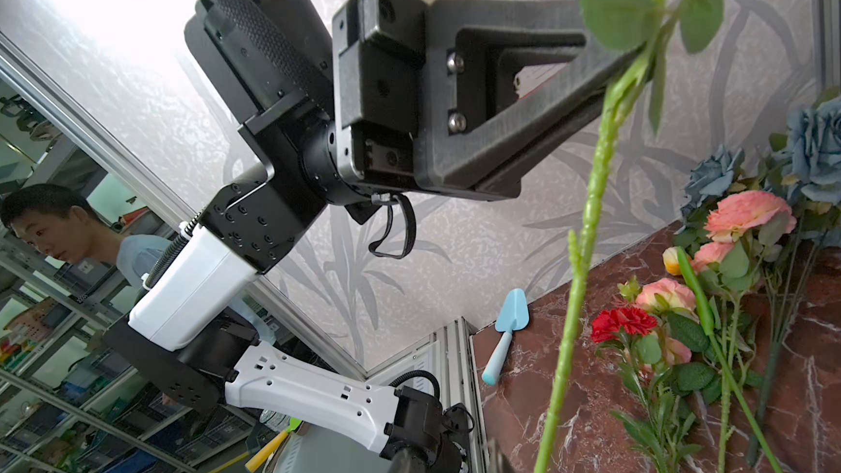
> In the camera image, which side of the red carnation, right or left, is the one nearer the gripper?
Left.
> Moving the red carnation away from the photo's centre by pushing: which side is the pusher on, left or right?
Left.
